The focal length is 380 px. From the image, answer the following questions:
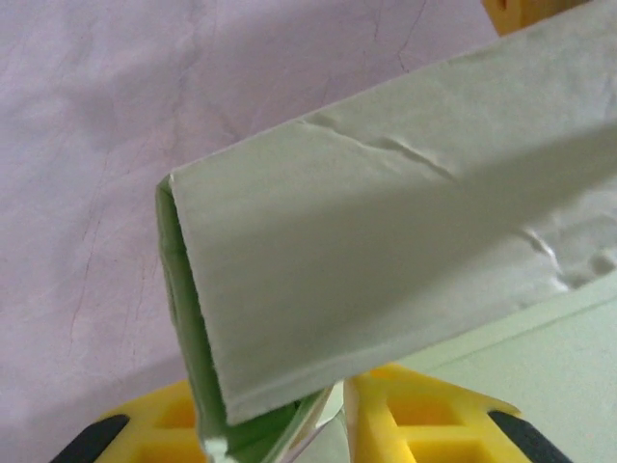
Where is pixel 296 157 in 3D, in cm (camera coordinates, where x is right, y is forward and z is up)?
(-0.1, 5.4, 1.1)

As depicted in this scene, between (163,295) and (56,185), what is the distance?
0.100 metres

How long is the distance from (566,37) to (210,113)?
176 millimetres

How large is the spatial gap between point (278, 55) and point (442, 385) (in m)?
0.192

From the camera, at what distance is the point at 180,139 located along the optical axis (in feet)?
0.654

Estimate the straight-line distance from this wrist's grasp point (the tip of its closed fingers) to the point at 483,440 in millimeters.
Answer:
45

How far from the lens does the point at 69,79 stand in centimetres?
24.1

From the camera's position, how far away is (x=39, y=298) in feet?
0.581

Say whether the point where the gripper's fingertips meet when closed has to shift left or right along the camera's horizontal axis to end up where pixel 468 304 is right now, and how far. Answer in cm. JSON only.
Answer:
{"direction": "right", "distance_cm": 1.9}

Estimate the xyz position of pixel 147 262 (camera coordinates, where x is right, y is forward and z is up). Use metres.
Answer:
(-0.071, 0.173, -0.014)

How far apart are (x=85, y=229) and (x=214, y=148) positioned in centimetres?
7.6

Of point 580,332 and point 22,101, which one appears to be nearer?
point 580,332

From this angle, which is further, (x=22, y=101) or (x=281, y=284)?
(x=22, y=101)

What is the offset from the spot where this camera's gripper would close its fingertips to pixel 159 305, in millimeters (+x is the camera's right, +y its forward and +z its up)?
(-63, 70, 4)

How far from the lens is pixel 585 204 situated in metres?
0.047

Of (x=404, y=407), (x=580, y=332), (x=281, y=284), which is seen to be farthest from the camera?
(x=580, y=332)

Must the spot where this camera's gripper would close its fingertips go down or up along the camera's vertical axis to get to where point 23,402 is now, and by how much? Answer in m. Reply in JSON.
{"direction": "down", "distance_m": 0.036}

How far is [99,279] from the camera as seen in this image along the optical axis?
17.4 centimetres

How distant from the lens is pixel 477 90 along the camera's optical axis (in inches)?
2.10

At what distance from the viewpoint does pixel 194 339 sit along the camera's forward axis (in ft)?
0.176

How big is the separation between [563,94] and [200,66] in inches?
8.24

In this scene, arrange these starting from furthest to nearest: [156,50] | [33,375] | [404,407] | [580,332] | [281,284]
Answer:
1. [156,50]
2. [33,375]
3. [580,332]
4. [404,407]
5. [281,284]

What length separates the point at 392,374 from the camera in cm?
7.8

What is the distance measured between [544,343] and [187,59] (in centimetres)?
22.9

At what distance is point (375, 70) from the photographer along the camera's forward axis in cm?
19.1

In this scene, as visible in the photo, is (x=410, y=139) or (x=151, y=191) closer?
(x=410, y=139)

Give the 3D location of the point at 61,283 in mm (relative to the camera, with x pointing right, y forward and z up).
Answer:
(-115, 178, -24)
